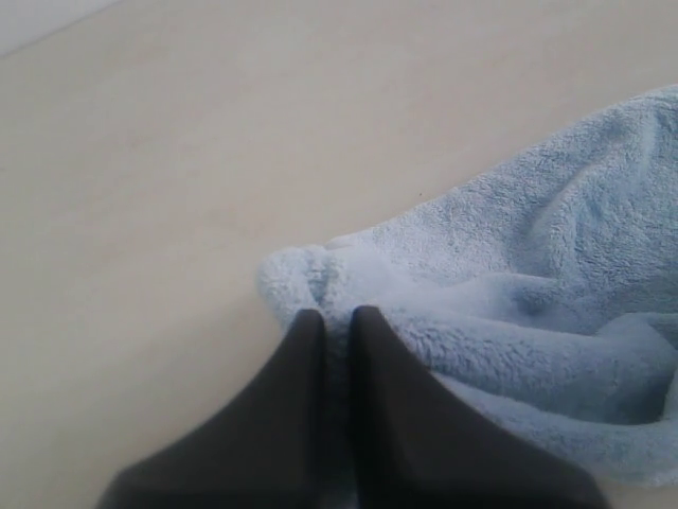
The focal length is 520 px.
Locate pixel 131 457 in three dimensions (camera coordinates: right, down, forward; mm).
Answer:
(-134, 148, 345)

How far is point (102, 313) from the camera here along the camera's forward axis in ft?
1.314

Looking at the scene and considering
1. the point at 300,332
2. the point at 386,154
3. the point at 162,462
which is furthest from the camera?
the point at 386,154

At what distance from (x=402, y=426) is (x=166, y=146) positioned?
1.424 feet

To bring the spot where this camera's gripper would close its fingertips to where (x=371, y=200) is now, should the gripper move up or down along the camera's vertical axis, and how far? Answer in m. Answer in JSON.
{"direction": "up", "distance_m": 0.054}

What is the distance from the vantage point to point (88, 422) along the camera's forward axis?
0.363m

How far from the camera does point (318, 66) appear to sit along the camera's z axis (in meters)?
0.460

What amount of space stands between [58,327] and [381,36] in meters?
0.355

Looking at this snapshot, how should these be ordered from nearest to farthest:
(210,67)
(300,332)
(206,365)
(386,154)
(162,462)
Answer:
1. (162,462)
2. (300,332)
3. (206,365)
4. (386,154)
5. (210,67)

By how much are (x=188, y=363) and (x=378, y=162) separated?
20.2 cm

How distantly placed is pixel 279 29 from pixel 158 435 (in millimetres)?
361

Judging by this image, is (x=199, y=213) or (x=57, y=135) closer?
(x=199, y=213)

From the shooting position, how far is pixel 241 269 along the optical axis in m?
0.388

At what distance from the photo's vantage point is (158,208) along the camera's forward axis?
43.2cm

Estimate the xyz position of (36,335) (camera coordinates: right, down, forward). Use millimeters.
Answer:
(-232, 81, 406)

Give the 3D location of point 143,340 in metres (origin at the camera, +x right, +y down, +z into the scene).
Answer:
(-0.141, 0.080, 0.381)

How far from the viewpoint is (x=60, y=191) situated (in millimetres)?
468

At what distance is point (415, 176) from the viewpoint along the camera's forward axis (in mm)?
388

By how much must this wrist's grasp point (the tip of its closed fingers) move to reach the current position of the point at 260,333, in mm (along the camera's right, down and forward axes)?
(-55, 39, 243)

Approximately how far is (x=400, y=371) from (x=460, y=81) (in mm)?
369

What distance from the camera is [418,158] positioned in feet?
1.294

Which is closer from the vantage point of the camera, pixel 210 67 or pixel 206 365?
pixel 206 365

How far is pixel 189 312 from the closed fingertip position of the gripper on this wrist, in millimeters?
287

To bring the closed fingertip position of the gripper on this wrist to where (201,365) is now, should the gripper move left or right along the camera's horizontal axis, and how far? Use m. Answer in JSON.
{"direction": "left", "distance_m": 0.095}

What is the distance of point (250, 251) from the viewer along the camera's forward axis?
393 mm

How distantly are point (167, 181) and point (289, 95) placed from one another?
5.02 inches
